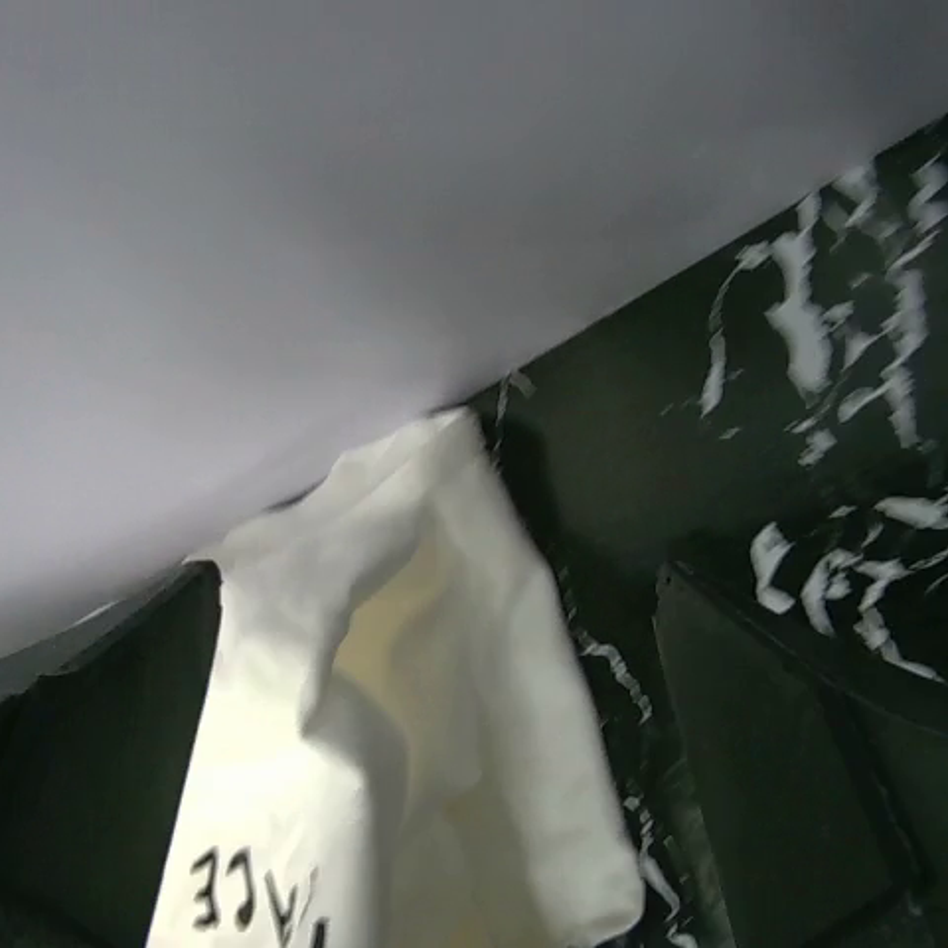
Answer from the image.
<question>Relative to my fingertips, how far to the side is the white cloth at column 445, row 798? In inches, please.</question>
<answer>0.1 inches right.</answer>
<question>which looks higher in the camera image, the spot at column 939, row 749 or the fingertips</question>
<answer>The fingertips.</answer>
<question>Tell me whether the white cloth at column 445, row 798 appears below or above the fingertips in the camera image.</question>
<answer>Below.</answer>
